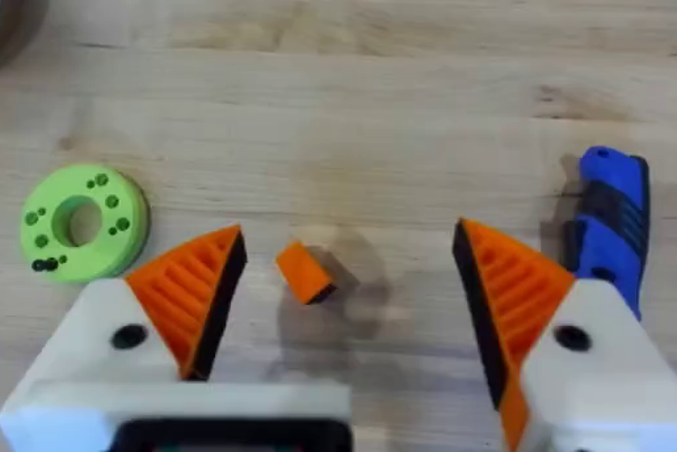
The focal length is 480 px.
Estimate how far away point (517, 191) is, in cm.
35.9
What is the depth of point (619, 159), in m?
0.324
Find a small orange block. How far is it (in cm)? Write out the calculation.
Pixel: (306, 275)
Edges: (290, 286), (317, 263)
Size in pixels = √((317 - 290)² + (286 - 263)²) = 35 px
Physical size ≈ 2.1 cm
Depth = focal length · physical size / size in pixels = 480 · 2.1 / 35 = 28.8 cm
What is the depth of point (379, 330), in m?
0.345
